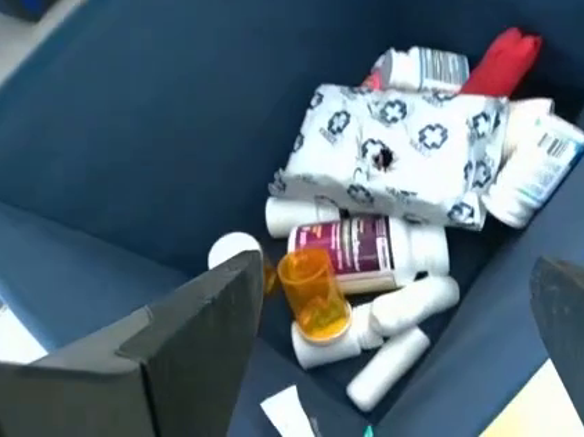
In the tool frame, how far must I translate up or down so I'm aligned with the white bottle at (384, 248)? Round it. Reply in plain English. Shift 5 in down.
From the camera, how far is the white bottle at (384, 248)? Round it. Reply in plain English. Somewhere near 15 in.
